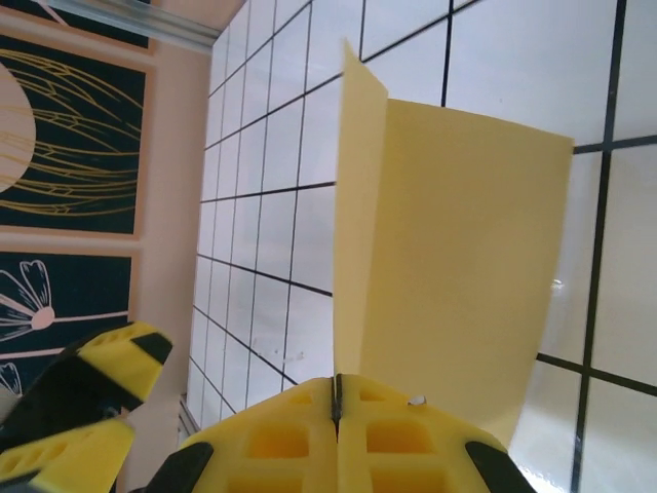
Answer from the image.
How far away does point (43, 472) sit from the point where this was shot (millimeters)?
The depth is 181 millimeters.
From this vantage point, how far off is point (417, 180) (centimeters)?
Looks like 18.6 centimeters.
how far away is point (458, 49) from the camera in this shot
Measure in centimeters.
Looks like 25.1 centimeters.
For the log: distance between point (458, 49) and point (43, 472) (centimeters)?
I get 31.6 centimeters.
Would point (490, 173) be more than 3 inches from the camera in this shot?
yes
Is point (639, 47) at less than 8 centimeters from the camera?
no
